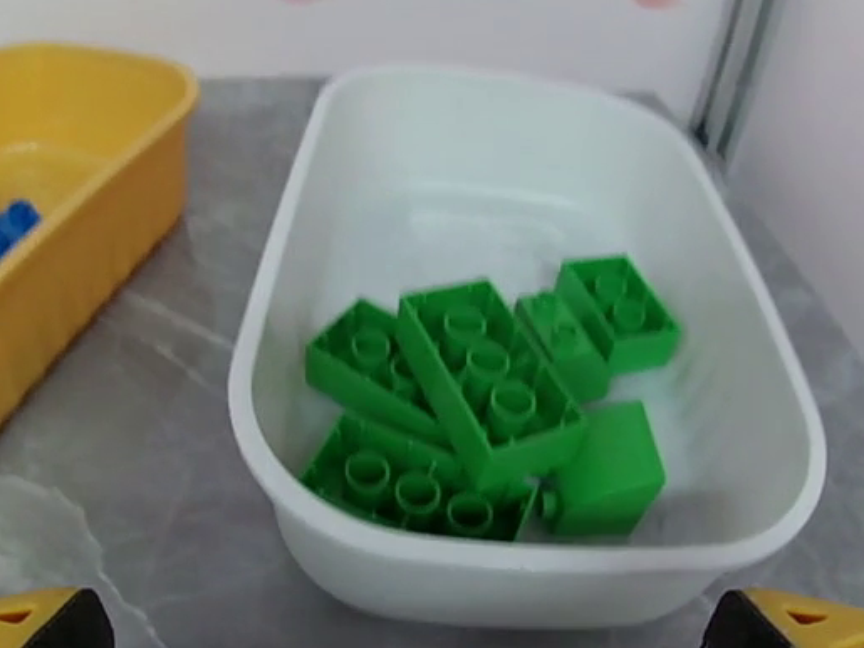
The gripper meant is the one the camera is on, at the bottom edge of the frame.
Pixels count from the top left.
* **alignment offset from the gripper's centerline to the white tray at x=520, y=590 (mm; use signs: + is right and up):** [25, -47]
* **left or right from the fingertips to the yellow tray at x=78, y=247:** left
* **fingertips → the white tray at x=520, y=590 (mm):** 70
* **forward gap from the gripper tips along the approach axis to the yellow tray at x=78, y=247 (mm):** 148
